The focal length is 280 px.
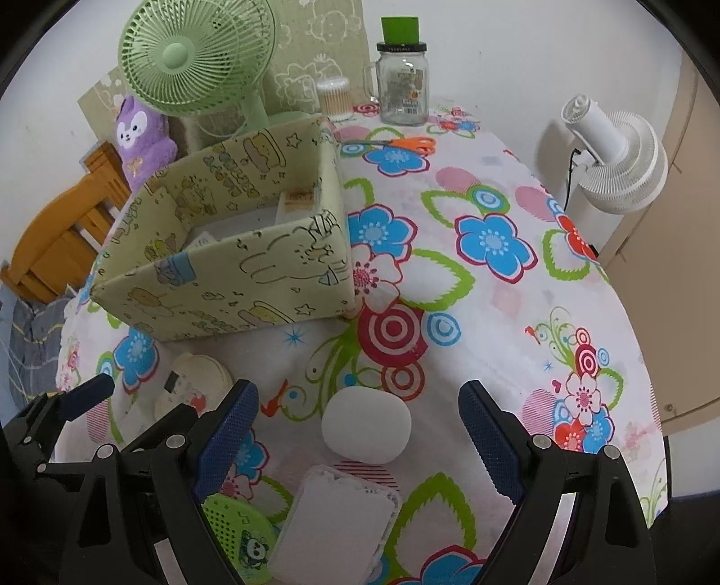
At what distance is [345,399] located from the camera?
0.548 ft

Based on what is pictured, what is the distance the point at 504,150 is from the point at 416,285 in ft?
0.937

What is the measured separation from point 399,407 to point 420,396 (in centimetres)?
2.4

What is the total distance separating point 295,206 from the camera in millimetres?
241

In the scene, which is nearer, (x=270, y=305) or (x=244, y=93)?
(x=270, y=305)

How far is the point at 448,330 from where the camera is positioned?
0.197m

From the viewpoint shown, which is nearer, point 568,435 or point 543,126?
point 568,435

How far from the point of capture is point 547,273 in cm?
21.0

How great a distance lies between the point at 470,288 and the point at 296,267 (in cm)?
13.9

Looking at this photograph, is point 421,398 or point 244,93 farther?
point 244,93

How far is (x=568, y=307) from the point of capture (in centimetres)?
19.1

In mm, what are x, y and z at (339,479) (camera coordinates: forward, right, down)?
(134, -11, 95)

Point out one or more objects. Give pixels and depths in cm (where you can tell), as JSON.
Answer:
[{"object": "green desk fan", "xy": [194, 59]}, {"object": "storage box", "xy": [234, 279], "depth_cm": 15.1}, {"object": "white fan", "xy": [617, 153]}, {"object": "cotton-swab tub", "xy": [334, 97], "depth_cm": 35.8}, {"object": "white rectangular box", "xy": [338, 522], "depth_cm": 11.8}]

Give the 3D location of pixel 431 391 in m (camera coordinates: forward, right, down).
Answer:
(0.178, 0.050, 0.057)

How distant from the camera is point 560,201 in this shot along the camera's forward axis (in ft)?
1.743

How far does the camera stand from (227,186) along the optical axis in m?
0.243

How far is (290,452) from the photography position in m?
0.168

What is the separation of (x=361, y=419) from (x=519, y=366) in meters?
0.120
